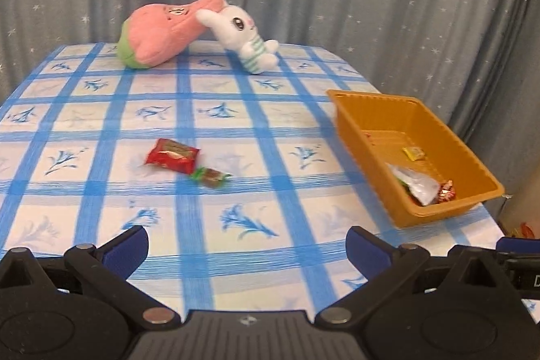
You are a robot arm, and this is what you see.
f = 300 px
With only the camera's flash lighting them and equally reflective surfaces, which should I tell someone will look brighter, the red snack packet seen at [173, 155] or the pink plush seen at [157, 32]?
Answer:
the red snack packet
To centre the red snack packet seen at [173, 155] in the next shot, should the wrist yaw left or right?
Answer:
left
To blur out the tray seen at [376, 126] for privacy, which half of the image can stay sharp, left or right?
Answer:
left
